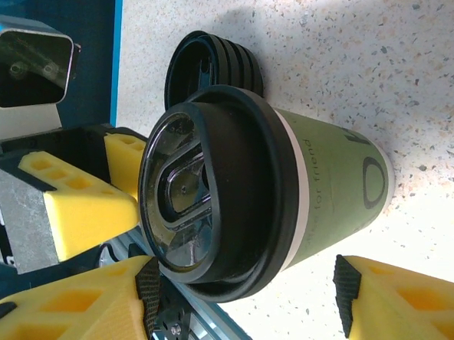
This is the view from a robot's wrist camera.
how far should the hand go to the side and up or down to be in front of the lid at (205,60)
Measure in cm. Return JSON. Use signs: + is right and down.
Answer:
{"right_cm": -3.3, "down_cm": -3.5}
Looking down the gripper's axis, how far ahead of the tips is the lid at (205,60), in cm? Return JSON.
Answer:
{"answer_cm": 19.9}
